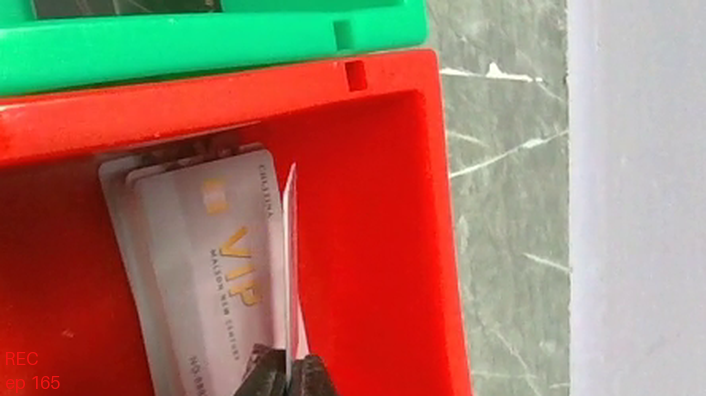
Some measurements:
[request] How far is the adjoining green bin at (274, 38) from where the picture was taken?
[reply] Roughly 0.132m.
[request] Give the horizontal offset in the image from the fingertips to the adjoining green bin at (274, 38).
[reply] 0.006m left.
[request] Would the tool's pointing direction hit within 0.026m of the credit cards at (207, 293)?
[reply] No.
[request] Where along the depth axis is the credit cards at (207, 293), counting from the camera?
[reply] Roughly 0.199m.
